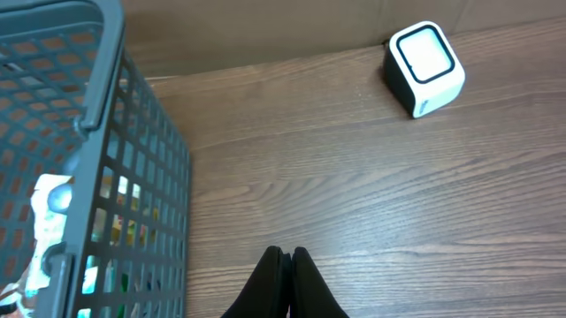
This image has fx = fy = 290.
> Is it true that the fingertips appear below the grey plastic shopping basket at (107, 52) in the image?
Yes.
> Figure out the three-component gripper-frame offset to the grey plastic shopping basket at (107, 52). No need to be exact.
Left: 6 in, up: 2 in, forward: 7 in.
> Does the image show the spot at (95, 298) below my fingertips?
Yes.
